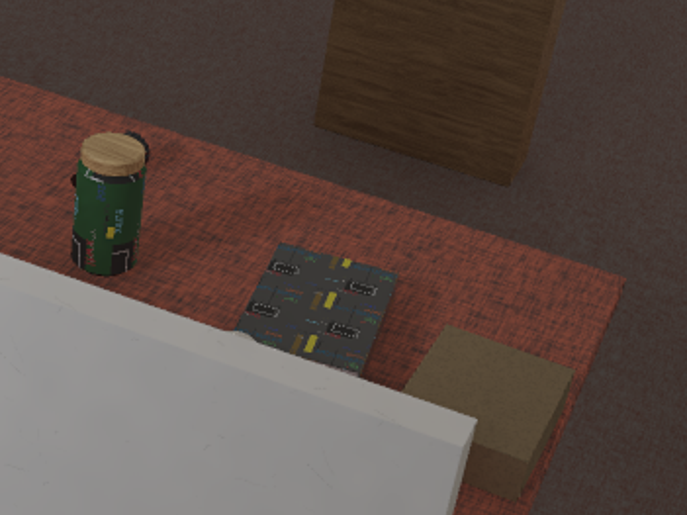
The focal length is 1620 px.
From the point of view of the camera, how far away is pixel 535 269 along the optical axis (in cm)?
163.0

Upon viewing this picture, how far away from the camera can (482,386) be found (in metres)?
1.370

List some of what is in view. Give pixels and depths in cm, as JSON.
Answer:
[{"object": "box", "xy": [500, 402], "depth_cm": 135.5}, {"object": "jar", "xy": [108, 204], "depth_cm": 145.0}, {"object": "book", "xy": [320, 308], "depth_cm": 145.6}]

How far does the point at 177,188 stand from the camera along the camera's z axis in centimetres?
165.1

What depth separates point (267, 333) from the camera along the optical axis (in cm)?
141.0

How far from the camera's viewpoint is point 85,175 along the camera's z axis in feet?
4.736

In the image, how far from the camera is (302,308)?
1.451 m

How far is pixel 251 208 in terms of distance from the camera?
5.386 feet

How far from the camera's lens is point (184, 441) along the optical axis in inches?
26.08
